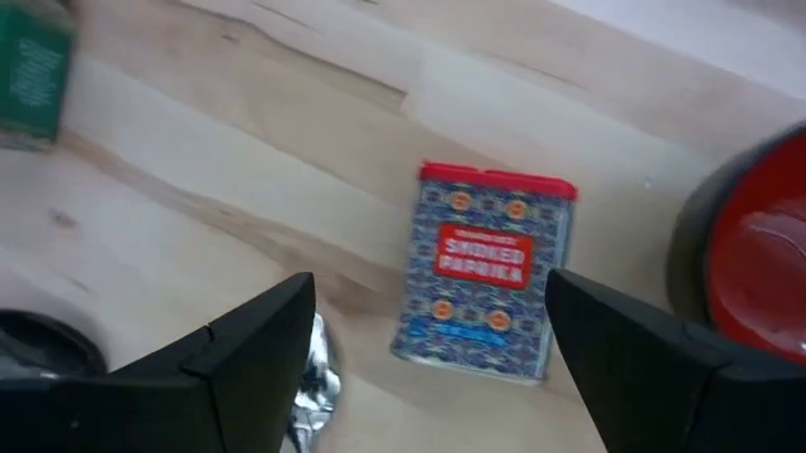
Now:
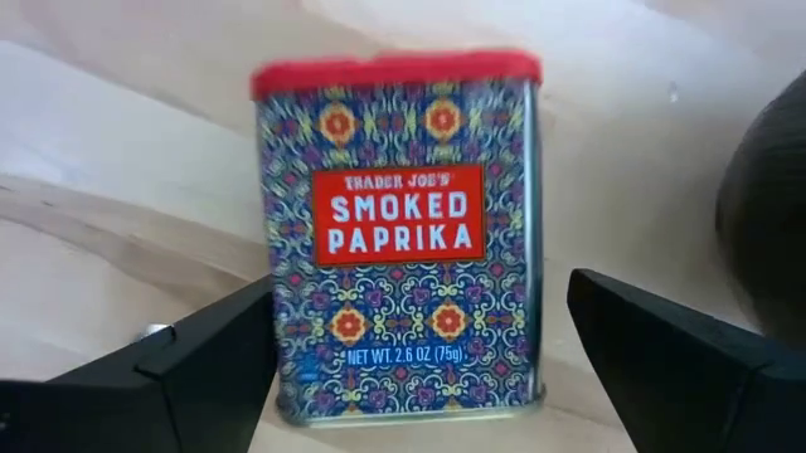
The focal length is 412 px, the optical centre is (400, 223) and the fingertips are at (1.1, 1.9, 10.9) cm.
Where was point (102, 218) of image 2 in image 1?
[281, 236]
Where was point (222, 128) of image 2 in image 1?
[376, 200]
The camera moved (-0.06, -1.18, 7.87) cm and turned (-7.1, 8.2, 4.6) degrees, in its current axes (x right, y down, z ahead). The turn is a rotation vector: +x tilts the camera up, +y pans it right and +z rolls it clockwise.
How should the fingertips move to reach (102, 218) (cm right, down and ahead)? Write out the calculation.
Match in image 1: (281, 236)
Lens distortion: small
Corrected for the turn = (281, 236) rotated by (7.1, -8.2, -4.6) degrees = (213, 197)
Shift in x = 213 − 102 = 111 px
Pixels from centre = 213 − 400 = -187 px
Depth = (focal length × move right − pixels from centre × move ahead) / shift = (412 × (-0.06) − (-187) × 7.87) / 111 = (-24.72 − (-1471.69)) / 111 = 1446.97 / 111 = 13.0 cm
Right of the camera = (x − centre x) × depth / focal length = (102 − 400) × 13.0 / 412 = -9.4 cm
Down from the camera = (y − centre y) × depth / focal length = (218 − 223) × 13.0 / 412 = -0.2 cm
Offset = (right, down, depth) − fingertips = (-9.4, -0.2, 13.0) − (1.1, 1.9, 10.9) = (-10.5, -2.1, 2.1) cm
Is that point where the fingertips would close? no
